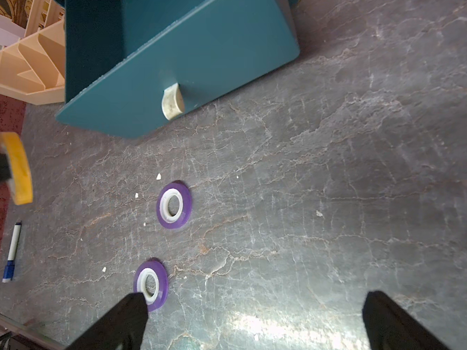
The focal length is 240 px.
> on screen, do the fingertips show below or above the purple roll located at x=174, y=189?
below
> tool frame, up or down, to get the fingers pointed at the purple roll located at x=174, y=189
down
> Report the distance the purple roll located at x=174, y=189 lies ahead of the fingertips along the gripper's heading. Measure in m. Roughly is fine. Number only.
0.19
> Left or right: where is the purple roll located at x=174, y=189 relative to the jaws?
left
